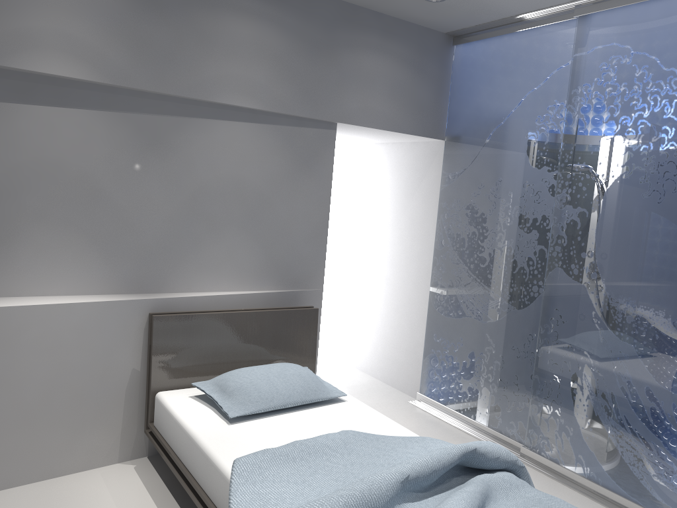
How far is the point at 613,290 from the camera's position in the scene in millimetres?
3189

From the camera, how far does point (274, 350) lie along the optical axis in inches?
139

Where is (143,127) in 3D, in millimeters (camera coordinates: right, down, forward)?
(-1052, -682, 3156)

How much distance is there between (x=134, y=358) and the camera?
3154 mm

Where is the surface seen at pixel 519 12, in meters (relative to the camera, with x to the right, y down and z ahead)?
(1.12, -1.49, 3.63)

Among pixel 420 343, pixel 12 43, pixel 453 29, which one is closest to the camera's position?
pixel 12 43

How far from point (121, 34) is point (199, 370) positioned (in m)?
1.82

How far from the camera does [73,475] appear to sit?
3.01 metres

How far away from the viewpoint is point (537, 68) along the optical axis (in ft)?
12.0

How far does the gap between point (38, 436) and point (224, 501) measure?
3.87ft

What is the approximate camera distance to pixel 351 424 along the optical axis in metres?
2.90

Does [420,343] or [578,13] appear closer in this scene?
[578,13]

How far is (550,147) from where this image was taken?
3561 millimetres

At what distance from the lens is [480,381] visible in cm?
401

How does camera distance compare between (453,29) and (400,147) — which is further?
(400,147)

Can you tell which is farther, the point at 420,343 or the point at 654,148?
the point at 420,343

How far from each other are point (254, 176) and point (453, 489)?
6.95 feet

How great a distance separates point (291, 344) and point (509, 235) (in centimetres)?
157

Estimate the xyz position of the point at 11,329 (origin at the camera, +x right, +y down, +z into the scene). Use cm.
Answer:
(-153, 35, 275)

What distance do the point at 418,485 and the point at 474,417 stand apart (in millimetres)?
2012

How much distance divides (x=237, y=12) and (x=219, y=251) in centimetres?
136

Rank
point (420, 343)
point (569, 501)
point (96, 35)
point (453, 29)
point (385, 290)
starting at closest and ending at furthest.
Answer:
point (96, 35), point (569, 501), point (453, 29), point (420, 343), point (385, 290)

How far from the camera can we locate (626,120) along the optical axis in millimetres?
3137
